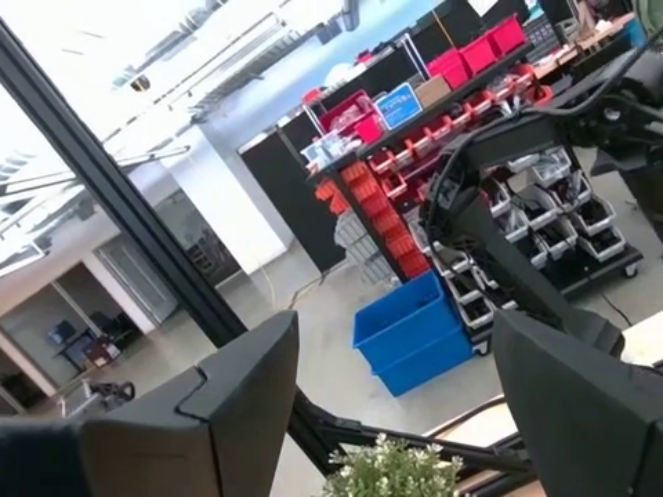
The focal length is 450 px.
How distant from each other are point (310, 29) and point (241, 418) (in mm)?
5169

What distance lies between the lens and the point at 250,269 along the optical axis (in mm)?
5405

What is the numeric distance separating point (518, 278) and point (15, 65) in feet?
2.064

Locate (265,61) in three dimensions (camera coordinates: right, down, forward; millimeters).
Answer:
(-703, -2018, 4842)

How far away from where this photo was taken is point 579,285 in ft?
7.061

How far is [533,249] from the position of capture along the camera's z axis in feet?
7.208

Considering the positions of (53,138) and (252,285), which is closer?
(53,138)

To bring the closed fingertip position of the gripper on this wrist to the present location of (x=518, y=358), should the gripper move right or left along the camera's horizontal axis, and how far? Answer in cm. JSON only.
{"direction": "right", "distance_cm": 2.3}

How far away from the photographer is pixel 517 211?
6.989 ft

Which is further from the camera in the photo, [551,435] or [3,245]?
[3,245]

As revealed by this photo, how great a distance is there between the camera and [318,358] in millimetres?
3480

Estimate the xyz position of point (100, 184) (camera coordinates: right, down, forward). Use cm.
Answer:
(-26.1, -7.2, 51.3)

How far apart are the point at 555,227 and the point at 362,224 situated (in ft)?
3.553

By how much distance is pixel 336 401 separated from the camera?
276.2cm

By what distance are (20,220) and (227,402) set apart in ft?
18.123

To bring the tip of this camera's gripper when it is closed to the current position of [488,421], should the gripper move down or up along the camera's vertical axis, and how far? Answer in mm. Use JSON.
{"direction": "down", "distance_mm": 276}

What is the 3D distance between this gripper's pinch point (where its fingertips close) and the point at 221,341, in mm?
482

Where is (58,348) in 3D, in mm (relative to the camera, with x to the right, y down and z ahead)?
(-2862, 1054, 4772)

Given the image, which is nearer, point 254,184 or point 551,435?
point 551,435

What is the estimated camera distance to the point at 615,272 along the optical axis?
2133 millimetres

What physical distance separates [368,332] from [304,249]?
2.642 meters

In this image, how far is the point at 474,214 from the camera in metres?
0.564

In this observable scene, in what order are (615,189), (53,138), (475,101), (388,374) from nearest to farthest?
(53,138), (475,101), (388,374), (615,189)

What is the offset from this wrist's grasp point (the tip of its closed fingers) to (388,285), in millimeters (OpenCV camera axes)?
(364, 222, 2813)

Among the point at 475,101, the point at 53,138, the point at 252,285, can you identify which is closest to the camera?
the point at 53,138

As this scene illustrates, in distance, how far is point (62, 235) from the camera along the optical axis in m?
4.717

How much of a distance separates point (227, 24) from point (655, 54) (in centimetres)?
469.0
